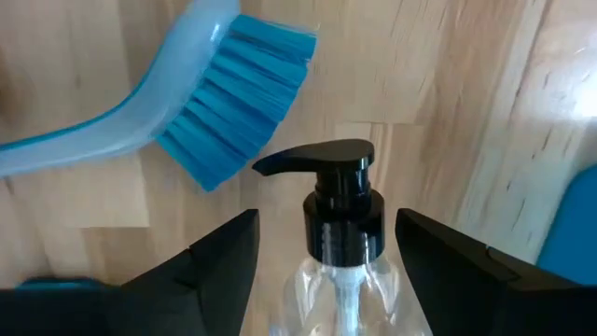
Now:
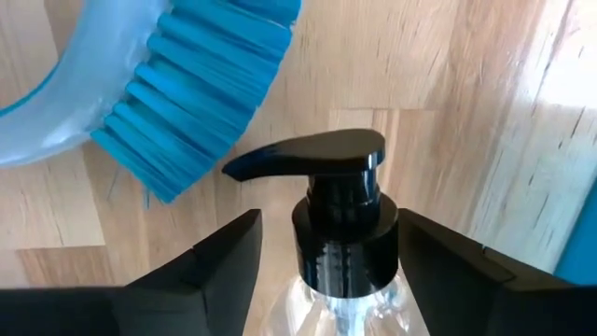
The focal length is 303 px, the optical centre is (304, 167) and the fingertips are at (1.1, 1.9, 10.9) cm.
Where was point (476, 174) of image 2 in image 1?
[460, 178]
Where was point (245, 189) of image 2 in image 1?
[264, 187]
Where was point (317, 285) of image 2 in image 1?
[321, 257]
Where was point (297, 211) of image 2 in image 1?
[307, 202]
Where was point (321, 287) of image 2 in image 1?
[324, 259]
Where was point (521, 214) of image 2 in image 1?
[501, 215]
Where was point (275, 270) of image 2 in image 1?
[287, 253]
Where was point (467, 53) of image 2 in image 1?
[450, 80]
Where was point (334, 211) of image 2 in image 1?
[336, 200]
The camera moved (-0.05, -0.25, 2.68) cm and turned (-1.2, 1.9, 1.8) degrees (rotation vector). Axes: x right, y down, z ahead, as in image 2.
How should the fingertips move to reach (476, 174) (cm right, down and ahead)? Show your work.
Match in image 1: (460, 178)
Lens distortion: small
With the camera's turn undone = (460, 178) rotated by (1.2, -1.9, -1.8) degrees = (448, 167)
Disparity in x = 448 - 476 = -28 px
Pixels from centre = 448 - 304 = 144 px
Depth = (focal length · move right - pixels from centre · move ahead) / disparity = (303 · (-0.05) - 144 · 2.68) / (-28) = (-15.15 - 385.92) / (-28) = -401.07 / (-28) = 14.3 cm
Right of the camera = (x - centre x) · depth / focal length = (476 - 304) · 14.3 / 303 = 8.1 cm
Down from the camera = (y - centre y) · depth / focal length = (174 - 167) · 14.3 / 303 = 0.3 cm
From the fingertips = (right, down, depth) - fingertips = (8.1, 0.3, 14.3) - (1.1, 1.9, 10.9) = (7.0, -1.6, 3.4) cm
Would closing now pinch that exact spot? no
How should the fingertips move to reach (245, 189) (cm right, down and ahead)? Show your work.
Match in image 1: (264, 187)
Lens distortion: small
With the camera's turn undone = (264, 187) rotated by (1.2, -1.9, -1.8) degrees = (254, 182)
Disparity in x = 254 - 245 = 9 px, too small to triangulate
Depth by eye ≈ 12.2 cm
Right of the camera = (x - centre x) · depth / focal length = (245 - 304) · 12.2 / 303 = -2.4 cm
Down from the camera = (y - centre y) · depth / focal length = (189 - 167) · 12.2 / 303 = 0.9 cm
From the fingertips = (right, down, depth) - fingertips = (-2.4, 0.9, 12.2) - (1.1, 1.9, 10.9) = (-3.5, -1.0, 1.3) cm
Would closing now pinch that exact spot? no
